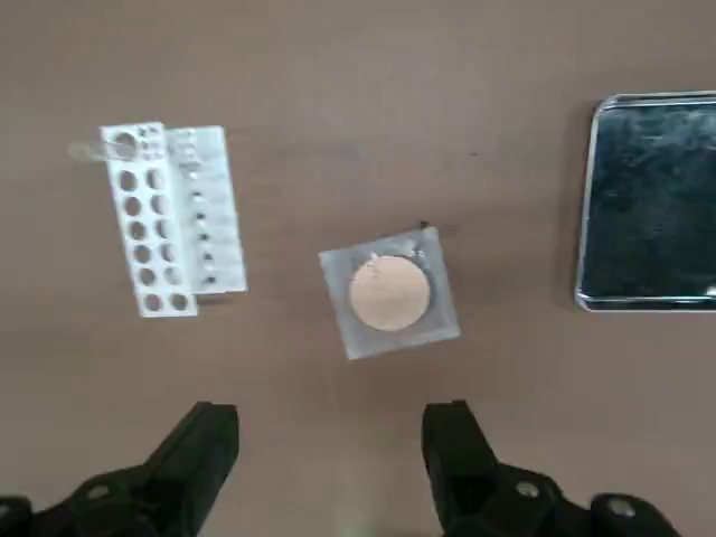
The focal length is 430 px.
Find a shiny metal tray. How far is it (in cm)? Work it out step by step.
Pixel: (647, 245)
Edge pixels: (645, 95), (645, 310)
Span in pixels = 310 - 95 = 215 px
True span ≈ 26.6 cm
Depth = focal length · true span / span in pixels = 430 · 26.6 / 215 = 53.2 cm
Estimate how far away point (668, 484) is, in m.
0.637
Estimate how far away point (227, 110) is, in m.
0.544
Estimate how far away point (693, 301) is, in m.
0.555
